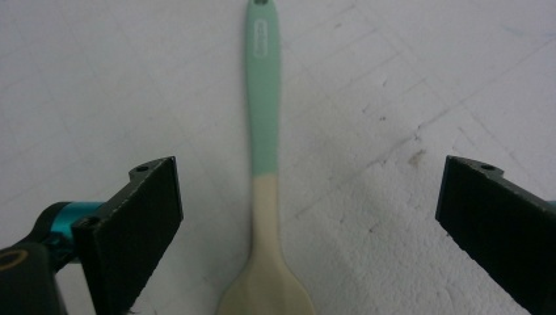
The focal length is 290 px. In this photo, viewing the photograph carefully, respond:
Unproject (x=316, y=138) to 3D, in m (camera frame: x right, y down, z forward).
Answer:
(0.019, -0.009, 0.136)

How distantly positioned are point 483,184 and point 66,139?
0.557 ft

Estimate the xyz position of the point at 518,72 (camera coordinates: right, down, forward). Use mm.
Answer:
(126, -44, 147)

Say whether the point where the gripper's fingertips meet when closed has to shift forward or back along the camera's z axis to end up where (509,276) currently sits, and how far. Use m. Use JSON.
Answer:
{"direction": "back", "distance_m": 0.045}

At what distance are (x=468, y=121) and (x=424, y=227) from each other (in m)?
0.059

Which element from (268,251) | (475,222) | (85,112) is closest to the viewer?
(475,222)

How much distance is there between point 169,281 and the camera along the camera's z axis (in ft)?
0.386

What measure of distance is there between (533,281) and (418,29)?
0.446ft

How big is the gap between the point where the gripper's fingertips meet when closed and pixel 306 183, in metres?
0.019

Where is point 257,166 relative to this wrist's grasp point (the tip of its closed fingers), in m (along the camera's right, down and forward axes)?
(-0.018, -0.002, 0.019)

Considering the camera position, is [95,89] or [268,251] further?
[95,89]

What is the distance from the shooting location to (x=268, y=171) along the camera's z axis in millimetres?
131

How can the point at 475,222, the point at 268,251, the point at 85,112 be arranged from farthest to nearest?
1. the point at 85,112
2. the point at 268,251
3. the point at 475,222

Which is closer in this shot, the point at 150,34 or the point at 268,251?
the point at 268,251

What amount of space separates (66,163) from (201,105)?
69 mm

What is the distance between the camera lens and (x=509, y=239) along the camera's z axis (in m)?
0.067

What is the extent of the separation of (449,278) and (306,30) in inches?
5.39

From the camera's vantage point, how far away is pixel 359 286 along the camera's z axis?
0.117 meters

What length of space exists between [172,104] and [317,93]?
73mm

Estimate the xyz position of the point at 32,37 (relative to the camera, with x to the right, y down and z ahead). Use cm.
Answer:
(-13.3, -6.5, 15.3)

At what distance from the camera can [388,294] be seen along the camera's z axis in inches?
4.58

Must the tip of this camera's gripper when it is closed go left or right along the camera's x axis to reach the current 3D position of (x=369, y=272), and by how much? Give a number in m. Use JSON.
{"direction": "right", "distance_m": 0.029}

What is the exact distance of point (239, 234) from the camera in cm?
12.4

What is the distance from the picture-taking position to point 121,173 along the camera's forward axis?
0.435ft

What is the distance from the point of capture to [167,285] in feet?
0.384

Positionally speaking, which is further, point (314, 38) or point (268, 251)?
point (314, 38)

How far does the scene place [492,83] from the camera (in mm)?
145
